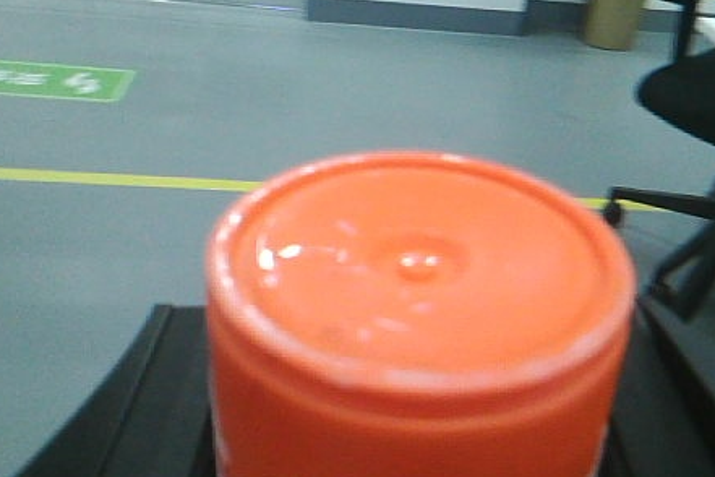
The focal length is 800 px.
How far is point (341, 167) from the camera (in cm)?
9.8
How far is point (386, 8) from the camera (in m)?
3.610
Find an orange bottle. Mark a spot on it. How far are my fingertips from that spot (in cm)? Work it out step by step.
Where the fingertips would meet: pixel (393, 334), depth ≈ 12.0 cm
Orange bottle: pixel (422, 339), depth ≈ 7.6 cm
Ahead = object depth - fingertip depth = 7.6 - 12.0 = -4.4 cm
Right of the fingertips ≈ 0.3 cm
Down from the fingertips ≈ -1.1 cm
Distance = sqrt(ahead^2 + right^2 + down^2) = sqrt((-4.4)^2 + 0.3^2 + (-1.1)^2) = 4.5 cm
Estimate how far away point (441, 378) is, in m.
0.072
